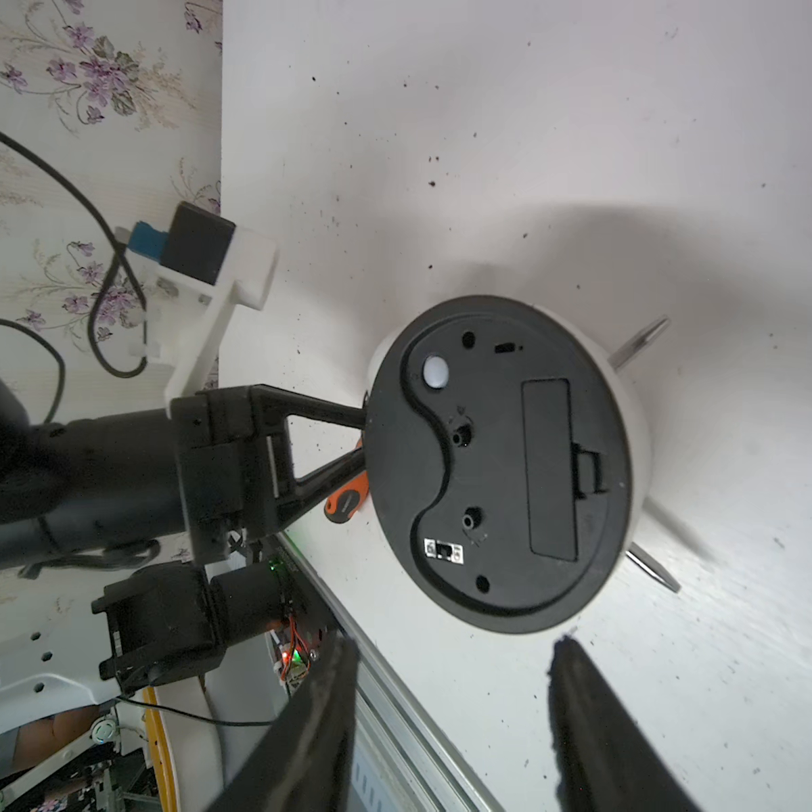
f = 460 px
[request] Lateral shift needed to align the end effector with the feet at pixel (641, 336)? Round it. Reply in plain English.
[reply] The left-right offset of the feet at pixel (641, 336) with respect to the end effector is 8 centimeters right.
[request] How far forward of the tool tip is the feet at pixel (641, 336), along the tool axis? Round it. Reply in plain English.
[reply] Along the tool axis, the feet at pixel (641, 336) sits beyond the tool tip by 11 centimeters.
